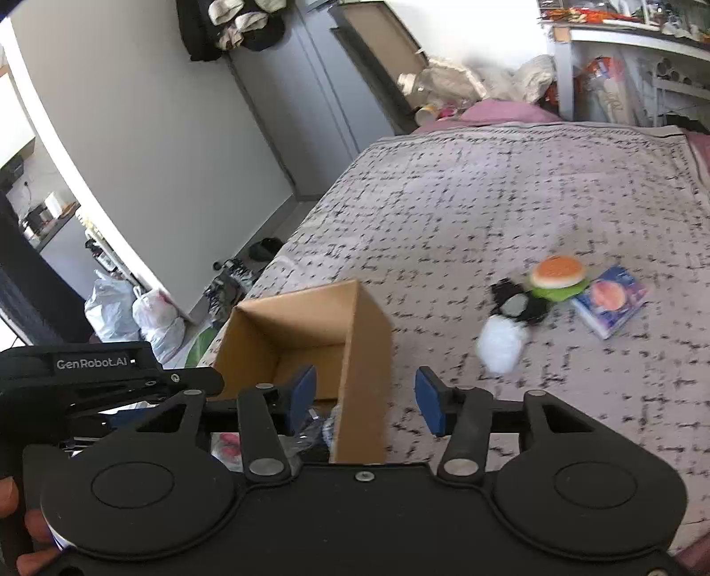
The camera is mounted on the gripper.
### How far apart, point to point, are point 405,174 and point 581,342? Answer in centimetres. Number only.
43.9

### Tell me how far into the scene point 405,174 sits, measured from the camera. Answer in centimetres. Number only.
58.1

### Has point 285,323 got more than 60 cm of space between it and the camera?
nope

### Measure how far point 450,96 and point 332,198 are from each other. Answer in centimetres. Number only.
51.8

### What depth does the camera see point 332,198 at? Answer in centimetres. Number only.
61.0

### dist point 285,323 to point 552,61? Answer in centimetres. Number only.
94.5

